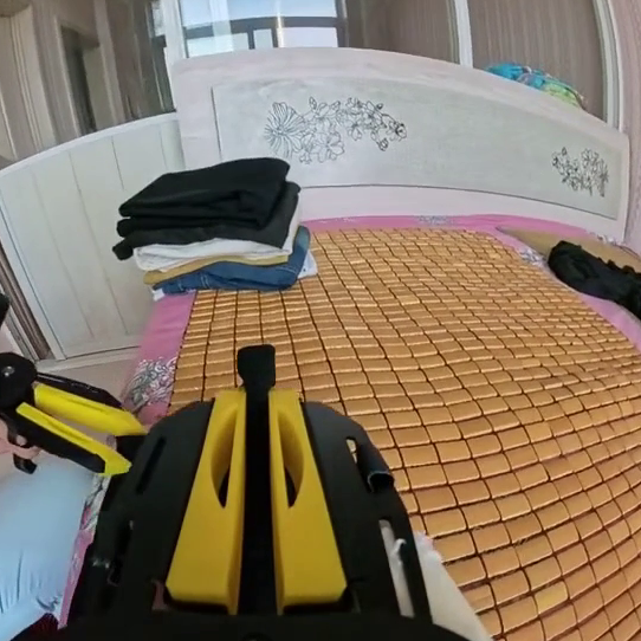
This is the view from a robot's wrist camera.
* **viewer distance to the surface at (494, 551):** 223 mm
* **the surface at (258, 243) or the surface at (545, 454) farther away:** The surface at (258, 243)
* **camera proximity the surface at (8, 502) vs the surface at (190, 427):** The surface at (190, 427)
